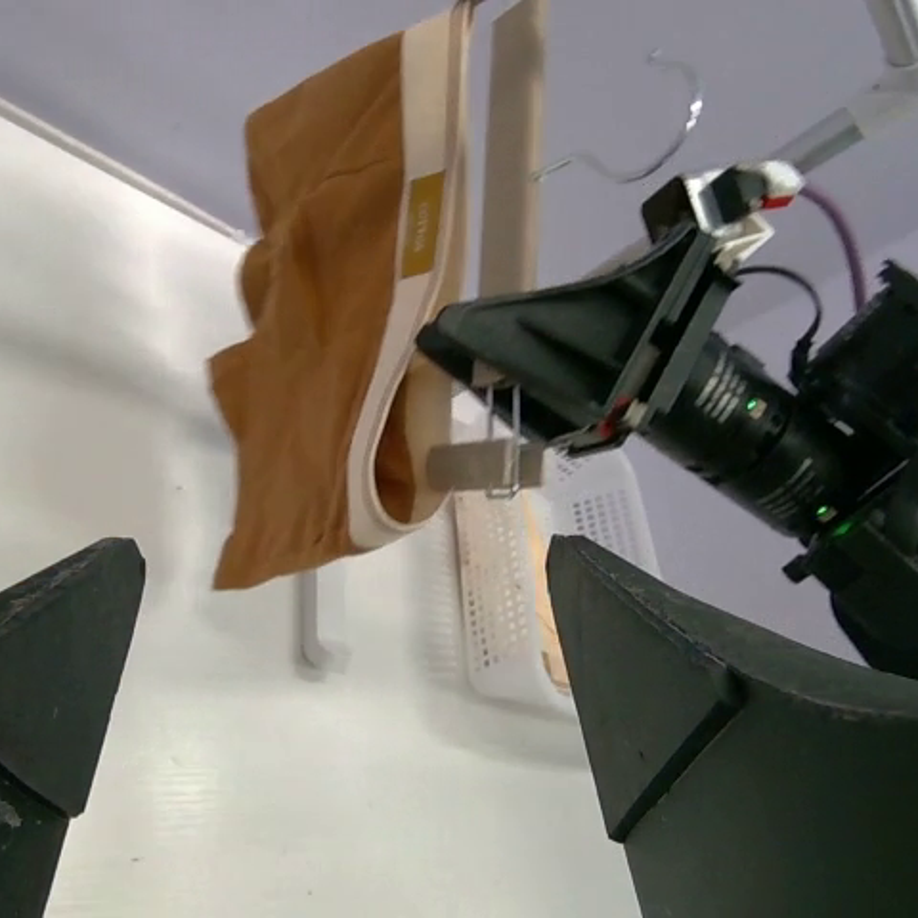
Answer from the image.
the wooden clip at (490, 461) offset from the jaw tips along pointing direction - 0.125 m
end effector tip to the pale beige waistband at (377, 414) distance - 0.187 m
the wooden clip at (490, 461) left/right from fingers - 0.057 m right
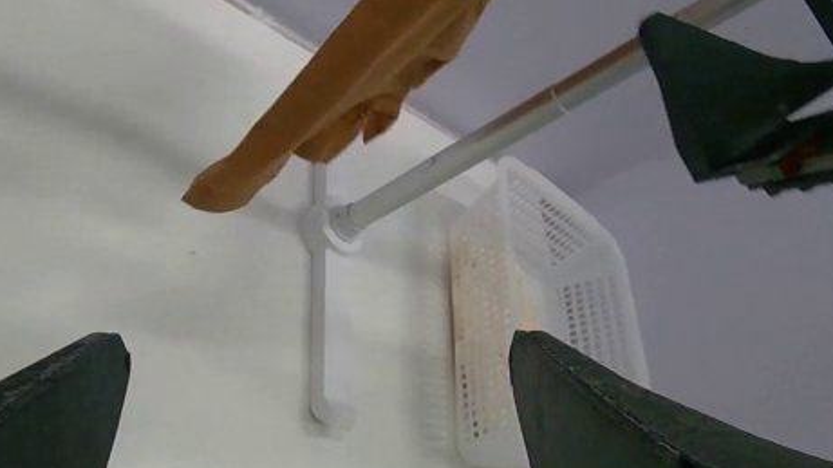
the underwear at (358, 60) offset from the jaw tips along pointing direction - 0.190 m
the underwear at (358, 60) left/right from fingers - 0.013 m right
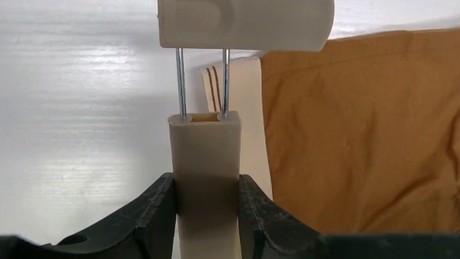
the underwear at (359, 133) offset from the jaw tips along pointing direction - 0.062 m
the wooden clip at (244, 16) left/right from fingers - 0.014 m right
